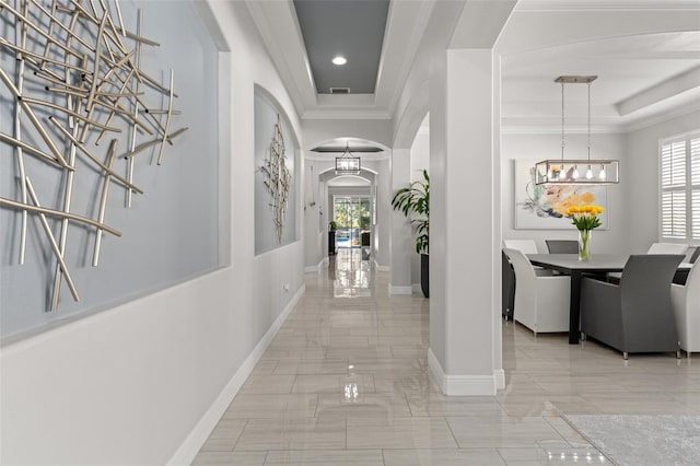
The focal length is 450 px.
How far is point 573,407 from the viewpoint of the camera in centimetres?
286

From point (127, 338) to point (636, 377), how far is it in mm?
3588

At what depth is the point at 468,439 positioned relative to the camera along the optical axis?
2.44 meters

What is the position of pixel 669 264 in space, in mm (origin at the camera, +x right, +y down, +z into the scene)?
(2780, 271, 3873)

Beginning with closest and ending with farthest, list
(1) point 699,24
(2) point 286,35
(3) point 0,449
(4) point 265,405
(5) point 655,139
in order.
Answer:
(3) point 0,449 → (4) point 265,405 → (1) point 699,24 → (2) point 286,35 → (5) point 655,139

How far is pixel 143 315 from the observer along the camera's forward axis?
174 cm

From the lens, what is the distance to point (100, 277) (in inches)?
62.3

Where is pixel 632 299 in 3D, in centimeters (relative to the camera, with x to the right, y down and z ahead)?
(250, 59, 394)

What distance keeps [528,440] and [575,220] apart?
3611 millimetres

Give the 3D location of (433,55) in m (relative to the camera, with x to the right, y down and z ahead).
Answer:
(0.66, -1.41, 3.54)

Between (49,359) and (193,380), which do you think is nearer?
(49,359)

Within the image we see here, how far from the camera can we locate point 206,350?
2.49m

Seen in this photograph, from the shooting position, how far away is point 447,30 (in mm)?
3023

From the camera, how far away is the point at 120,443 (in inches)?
61.6

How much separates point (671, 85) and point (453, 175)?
491 centimetres

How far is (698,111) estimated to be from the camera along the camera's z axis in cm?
636

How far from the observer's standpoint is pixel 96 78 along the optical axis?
1.52 metres

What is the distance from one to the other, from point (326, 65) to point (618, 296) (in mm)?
4052

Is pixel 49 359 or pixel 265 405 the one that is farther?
pixel 265 405

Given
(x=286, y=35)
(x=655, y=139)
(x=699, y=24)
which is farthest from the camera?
(x=655, y=139)

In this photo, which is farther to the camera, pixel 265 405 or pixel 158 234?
pixel 265 405

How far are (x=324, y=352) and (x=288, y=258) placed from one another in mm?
1977

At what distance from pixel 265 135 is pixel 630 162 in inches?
259
